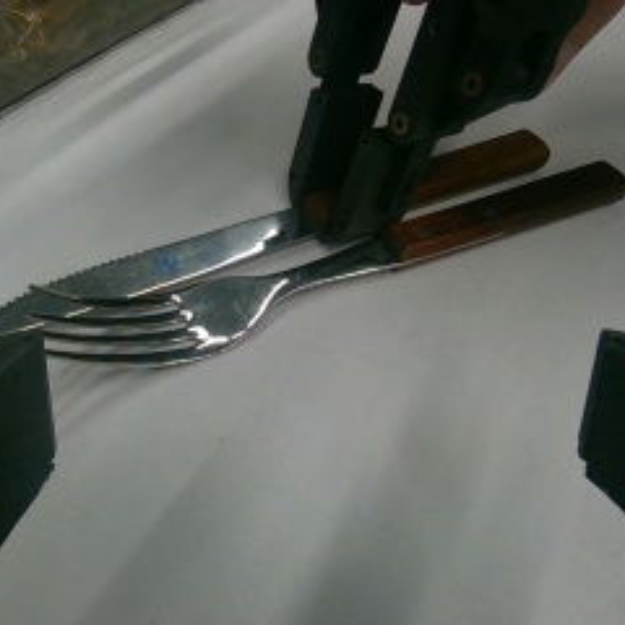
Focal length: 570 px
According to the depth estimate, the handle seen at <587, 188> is 7.6 inches from the camera.
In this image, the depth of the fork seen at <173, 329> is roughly 6.1 inches.
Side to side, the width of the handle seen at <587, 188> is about 0.5 inches.
